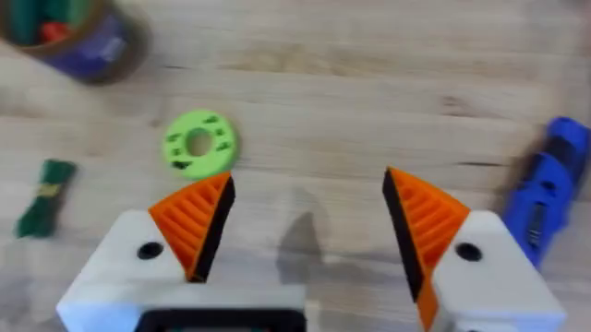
the point at (x=125, y=116) distance from lens (cm): 45.1
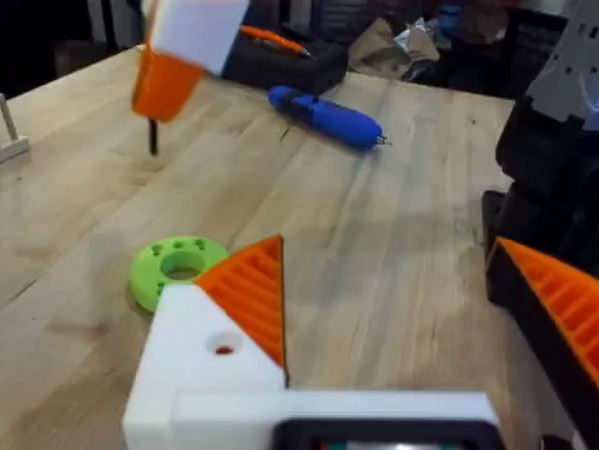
the point at (x=242, y=409) distance from lens (cm): 10.2
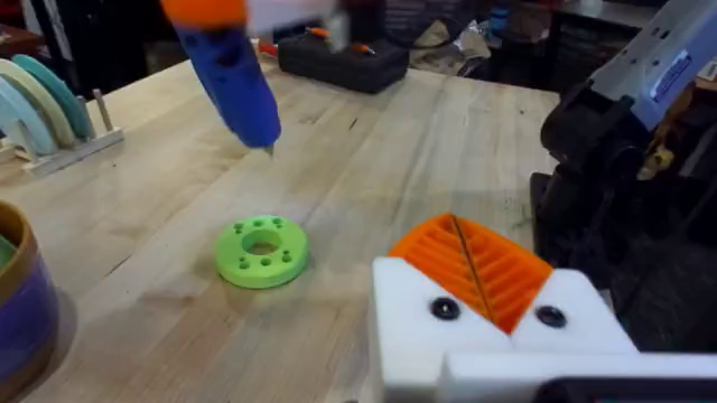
the point at (x=130, y=241) distance from lens (cm): 41.1
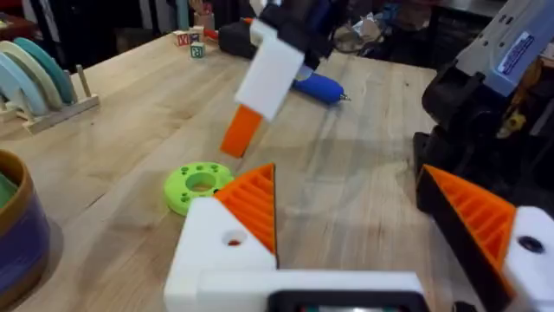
the point at (x=241, y=38) distance from lens (cm): 79.5
